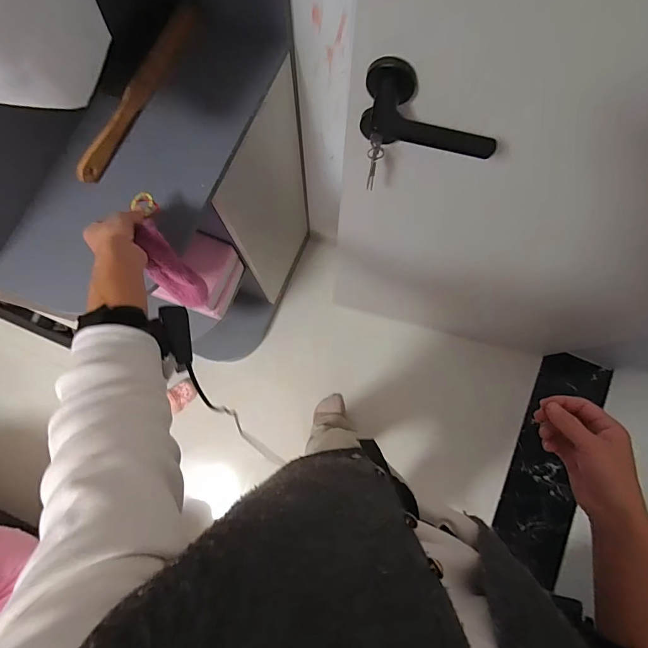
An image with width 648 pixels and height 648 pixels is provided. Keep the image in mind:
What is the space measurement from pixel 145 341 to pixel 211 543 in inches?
8.28

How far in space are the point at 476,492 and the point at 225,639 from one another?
1308 millimetres

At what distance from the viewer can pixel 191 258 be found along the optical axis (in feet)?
2.55

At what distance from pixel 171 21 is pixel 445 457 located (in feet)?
4.51

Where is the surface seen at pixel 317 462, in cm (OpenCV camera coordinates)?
(-0.9, 17.8, 47.8)

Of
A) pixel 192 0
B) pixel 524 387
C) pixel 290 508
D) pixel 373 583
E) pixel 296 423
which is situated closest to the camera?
pixel 373 583

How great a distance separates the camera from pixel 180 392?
1272 mm

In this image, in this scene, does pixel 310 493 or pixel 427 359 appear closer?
pixel 310 493

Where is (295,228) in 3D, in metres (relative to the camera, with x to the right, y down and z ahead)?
(-0.090, -0.302, 1.184)

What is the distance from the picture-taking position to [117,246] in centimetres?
41.9

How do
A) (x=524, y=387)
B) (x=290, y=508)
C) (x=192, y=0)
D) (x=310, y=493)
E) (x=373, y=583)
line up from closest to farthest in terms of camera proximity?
(x=373, y=583)
(x=290, y=508)
(x=310, y=493)
(x=192, y=0)
(x=524, y=387)

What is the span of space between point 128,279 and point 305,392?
3.493 ft

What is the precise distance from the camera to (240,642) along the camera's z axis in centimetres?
16.2

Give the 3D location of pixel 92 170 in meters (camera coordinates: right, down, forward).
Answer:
(-0.352, -0.232, 0.569)

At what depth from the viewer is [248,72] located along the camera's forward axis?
2.098 ft

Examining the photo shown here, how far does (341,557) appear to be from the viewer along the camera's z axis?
9.77 inches

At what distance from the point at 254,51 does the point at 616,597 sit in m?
0.83

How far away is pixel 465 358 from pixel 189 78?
115.0 centimetres

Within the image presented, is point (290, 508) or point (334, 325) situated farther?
point (334, 325)

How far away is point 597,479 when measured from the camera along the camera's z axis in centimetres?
36.0

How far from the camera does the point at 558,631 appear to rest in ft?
0.80

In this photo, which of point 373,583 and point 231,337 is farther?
point 231,337

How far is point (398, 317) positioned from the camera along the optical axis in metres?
1.35
